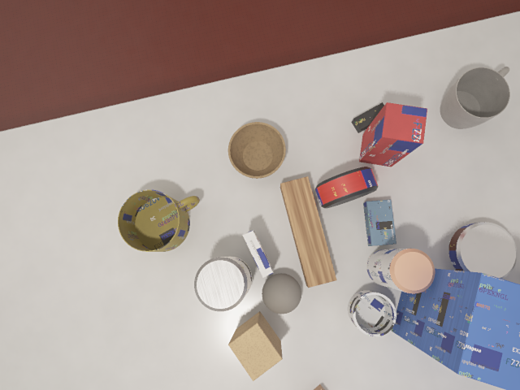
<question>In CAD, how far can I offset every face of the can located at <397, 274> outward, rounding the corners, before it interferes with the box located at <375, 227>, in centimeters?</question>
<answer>0.6 centimeters</answer>
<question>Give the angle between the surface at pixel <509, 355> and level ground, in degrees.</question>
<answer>0 deg</answer>
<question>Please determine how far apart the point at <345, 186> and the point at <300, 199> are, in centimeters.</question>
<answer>7.4 centimeters</answer>
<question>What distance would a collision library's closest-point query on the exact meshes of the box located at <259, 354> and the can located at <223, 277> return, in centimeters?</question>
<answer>3.1 centimeters</answer>
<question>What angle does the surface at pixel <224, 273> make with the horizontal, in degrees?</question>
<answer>0 deg</answer>
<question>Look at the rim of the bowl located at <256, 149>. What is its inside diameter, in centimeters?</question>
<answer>7.9 centimeters</answer>
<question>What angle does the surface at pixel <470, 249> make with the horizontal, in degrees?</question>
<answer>0 deg</answer>
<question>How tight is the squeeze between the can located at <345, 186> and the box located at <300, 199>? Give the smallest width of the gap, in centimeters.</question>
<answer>0.5 centimeters</answer>
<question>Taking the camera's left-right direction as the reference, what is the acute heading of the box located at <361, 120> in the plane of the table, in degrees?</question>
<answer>29 deg</answer>
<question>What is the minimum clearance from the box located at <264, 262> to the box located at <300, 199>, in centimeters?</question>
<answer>4.2 centimeters</answer>
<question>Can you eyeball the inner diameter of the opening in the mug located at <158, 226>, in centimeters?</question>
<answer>8.3 centimeters</answer>
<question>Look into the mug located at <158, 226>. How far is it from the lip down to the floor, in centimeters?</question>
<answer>7.0 centimeters</answer>
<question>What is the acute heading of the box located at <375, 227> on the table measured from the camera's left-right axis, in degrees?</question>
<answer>86 deg</answer>
